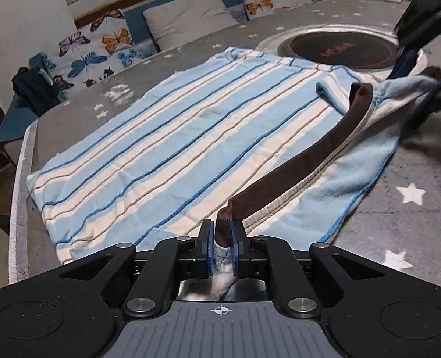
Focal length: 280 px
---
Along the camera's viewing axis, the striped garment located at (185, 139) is 29.9cm out.
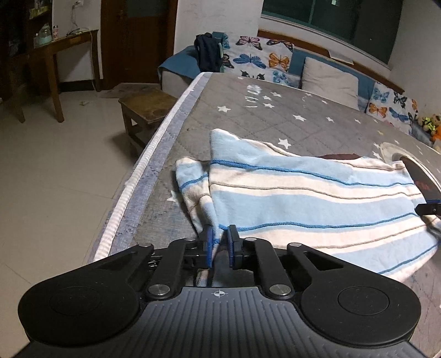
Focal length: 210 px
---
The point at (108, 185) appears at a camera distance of 106.3cm.
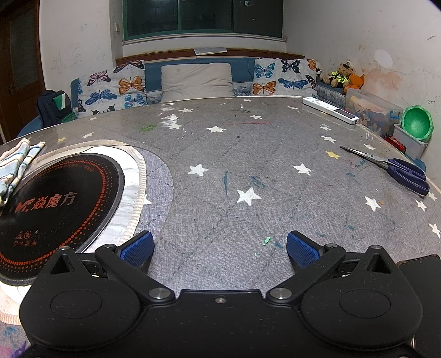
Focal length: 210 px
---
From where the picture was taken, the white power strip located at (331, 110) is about 44.1cm away.
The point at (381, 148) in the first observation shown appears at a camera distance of 21.8cm.
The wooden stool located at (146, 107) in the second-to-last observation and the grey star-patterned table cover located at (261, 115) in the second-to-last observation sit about 75.2cm from each other.
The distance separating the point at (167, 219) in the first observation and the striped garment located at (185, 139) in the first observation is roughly 10.9cm.
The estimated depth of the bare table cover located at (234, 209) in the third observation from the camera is 19.3cm.
